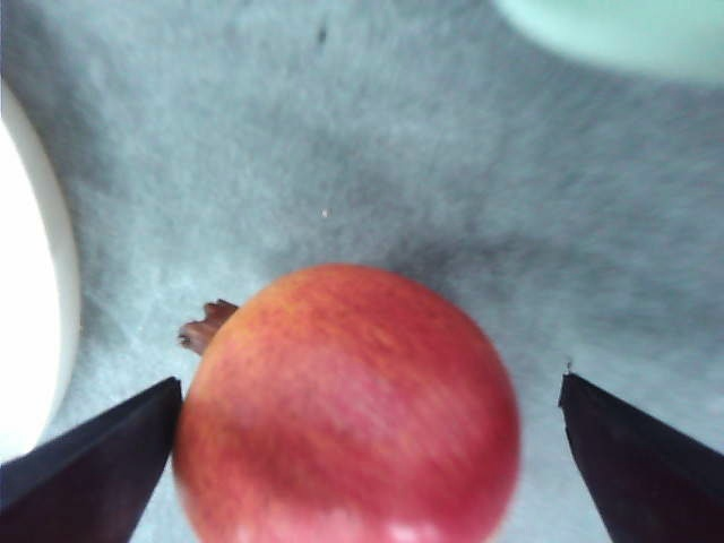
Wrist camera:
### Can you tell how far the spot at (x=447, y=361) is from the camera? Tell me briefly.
Looks like 102mm.

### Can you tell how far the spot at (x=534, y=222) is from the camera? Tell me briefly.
Looks like 138mm.

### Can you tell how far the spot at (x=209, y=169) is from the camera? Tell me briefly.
Looks like 158mm.

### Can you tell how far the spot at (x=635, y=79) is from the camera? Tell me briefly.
Looks like 124mm.

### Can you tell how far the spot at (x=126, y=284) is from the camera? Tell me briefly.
Looks like 177mm.

